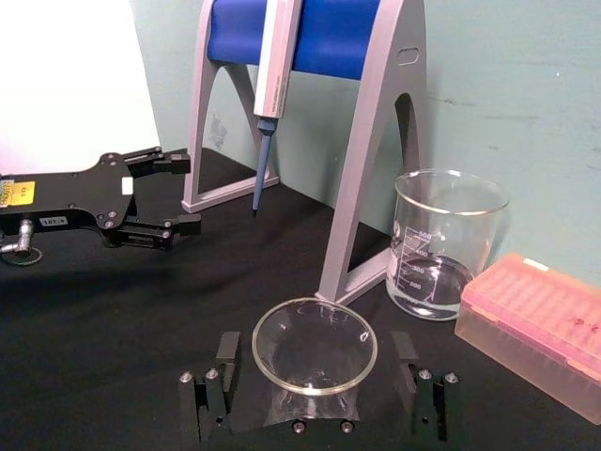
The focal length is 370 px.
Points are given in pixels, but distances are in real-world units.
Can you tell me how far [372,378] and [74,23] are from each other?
0.961 metres

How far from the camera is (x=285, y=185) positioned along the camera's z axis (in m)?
0.622

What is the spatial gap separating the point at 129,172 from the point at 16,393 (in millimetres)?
192

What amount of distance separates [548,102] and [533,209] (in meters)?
0.094

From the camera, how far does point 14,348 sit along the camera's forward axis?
322mm

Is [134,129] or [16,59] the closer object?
[16,59]

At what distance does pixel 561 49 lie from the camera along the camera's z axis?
0.920 feet

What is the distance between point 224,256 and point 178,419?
205 mm

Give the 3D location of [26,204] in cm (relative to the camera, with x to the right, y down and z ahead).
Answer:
(-20.5, -1.6, 27.6)

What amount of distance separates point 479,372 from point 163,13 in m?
0.840

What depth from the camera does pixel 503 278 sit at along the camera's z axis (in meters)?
0.316

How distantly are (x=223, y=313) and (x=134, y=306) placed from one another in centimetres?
9.2

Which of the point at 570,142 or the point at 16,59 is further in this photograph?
the point at 16,59

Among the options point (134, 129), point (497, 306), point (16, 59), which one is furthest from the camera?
point (134, 129)

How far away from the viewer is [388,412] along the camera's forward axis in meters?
0.268

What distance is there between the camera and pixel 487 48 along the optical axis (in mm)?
319

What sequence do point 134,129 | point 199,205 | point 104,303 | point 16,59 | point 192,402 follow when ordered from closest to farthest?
point 192,402, point 104,303, point 199,205, point 16,59, point 134,129

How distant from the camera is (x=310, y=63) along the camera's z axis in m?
0.339

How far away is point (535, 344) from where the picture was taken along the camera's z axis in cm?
27.3

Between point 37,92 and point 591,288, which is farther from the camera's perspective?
point 37,92

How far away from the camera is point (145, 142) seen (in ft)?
3.365

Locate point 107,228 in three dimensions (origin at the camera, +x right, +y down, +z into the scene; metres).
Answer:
(-0.144, 0.002, 0.278)

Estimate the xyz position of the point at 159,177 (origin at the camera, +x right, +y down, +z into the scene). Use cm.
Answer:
(-24.7, -8.6, 65.6)
